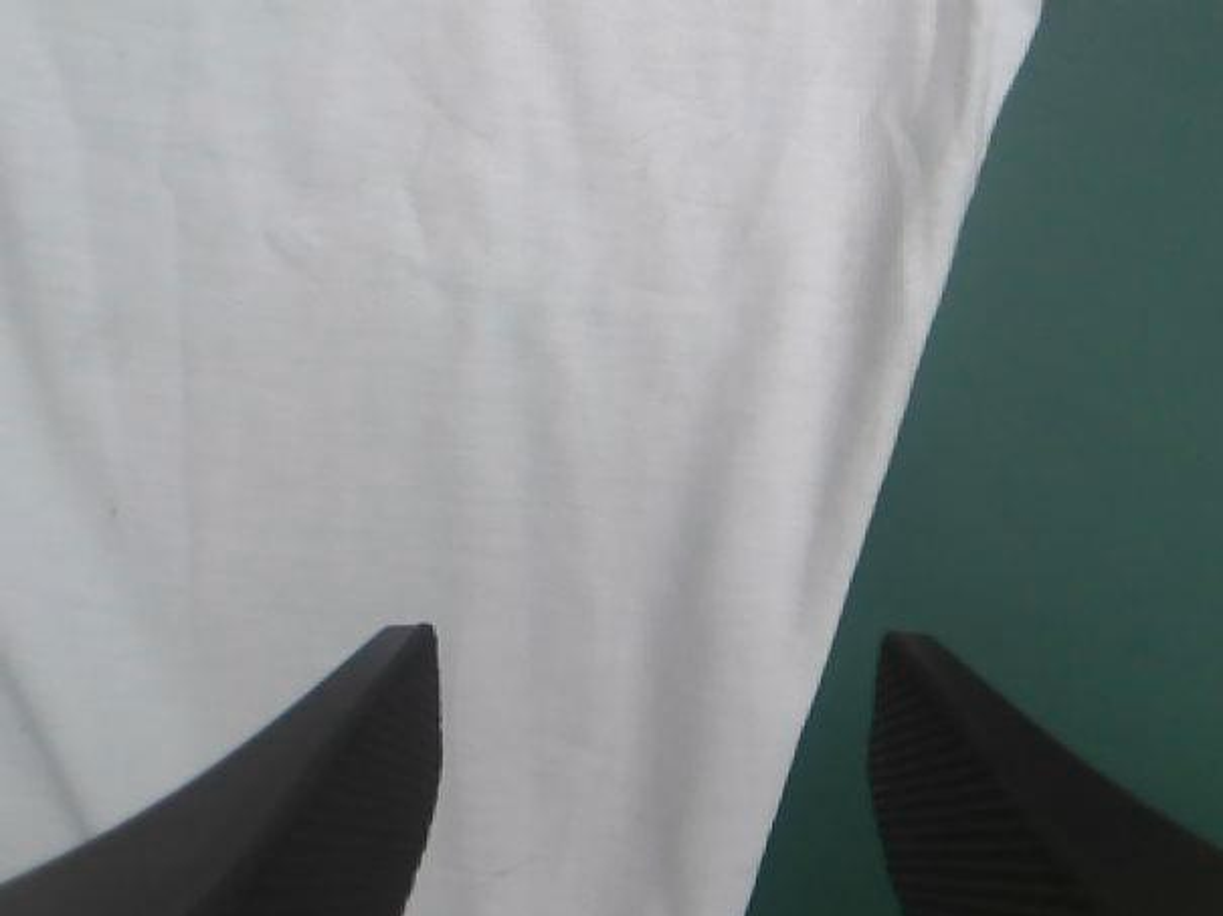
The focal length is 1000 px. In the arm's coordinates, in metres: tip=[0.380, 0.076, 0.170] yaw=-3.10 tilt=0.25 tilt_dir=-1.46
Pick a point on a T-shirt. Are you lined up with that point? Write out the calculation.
T-shirt: pixel (500, 322)
Going straight down, the gripper lands at: (657, 546)
Error right in the image ≈ -0.033 m
Error up in the image ≈ 0.046 m
Image right, in the arm's axes = (cos(yaw), sin(yaw)) = (cos(-3.10), sin(-3.10)) = (-0.999, -0.042)
Image up, in the arm's axes = (-sin(yaw), cos(yaw)) = (0.042, -0.999)
Move = error right × image right + error up × image up = -0.033 × (-0.999, -0.042) + 0.046 × (0.042, -0.999) = (0.035, -0.045) m
New position = tip + move = (0.380, 0.076) + (0.035, -0.045) = (0.415, 0.031) m
Distance to move = √(0.035² + (-0.045)²) = 0.057 m
Lined up (within 0.02 m)? 0.057 ≥ 0.02, so no
